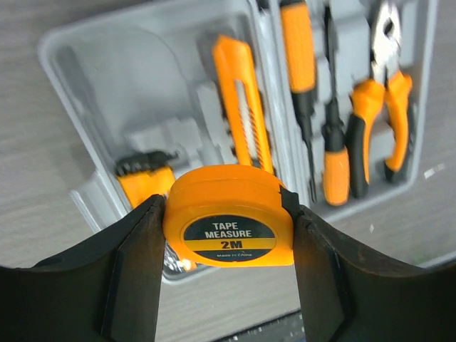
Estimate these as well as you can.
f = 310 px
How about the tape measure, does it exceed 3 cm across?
Yes.
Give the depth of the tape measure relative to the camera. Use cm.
12.2 cm.
